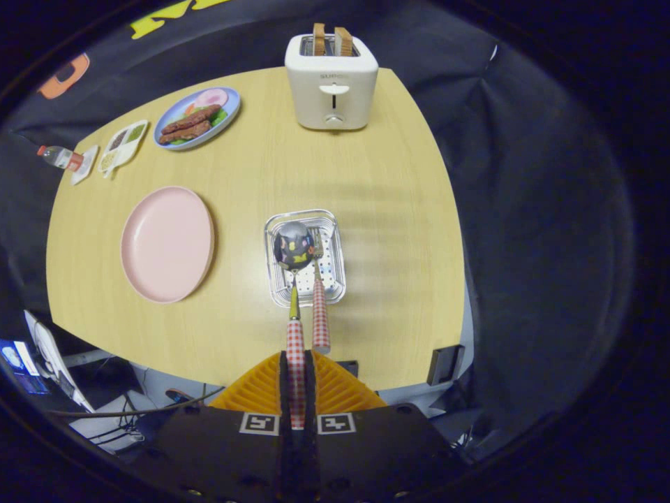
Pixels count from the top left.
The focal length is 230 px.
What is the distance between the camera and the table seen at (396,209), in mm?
334 mm
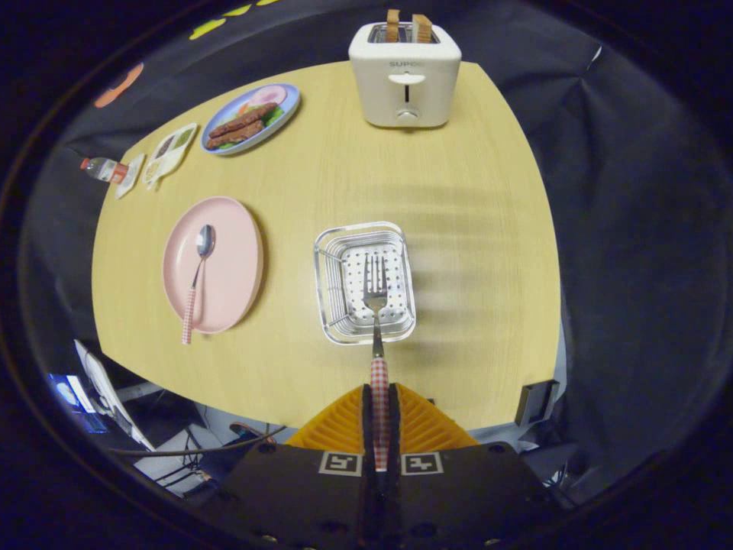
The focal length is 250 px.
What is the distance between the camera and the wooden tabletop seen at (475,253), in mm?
275 mm
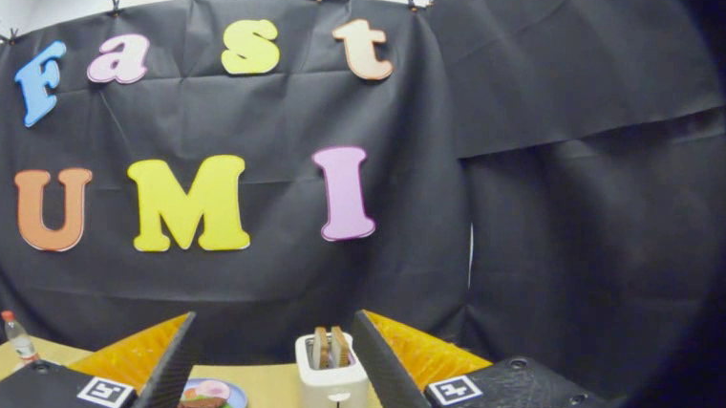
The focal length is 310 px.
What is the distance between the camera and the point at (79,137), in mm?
593 mm
